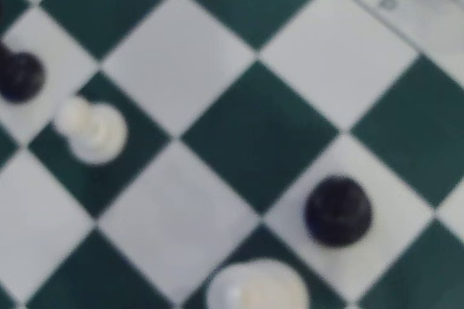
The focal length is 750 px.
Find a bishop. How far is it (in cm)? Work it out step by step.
Pixel: (337, 211)
Edge pixels: (304, 212), (372, 212)
Apparent size = 372 - 304 = 68 px
True size ≈ 1.9 cm
Depth = focal length · true size / apparent size = 750 · 1.9 / 68 = 21.0 cm
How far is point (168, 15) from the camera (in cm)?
23.4
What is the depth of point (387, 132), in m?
0.219
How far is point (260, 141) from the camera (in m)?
0.224
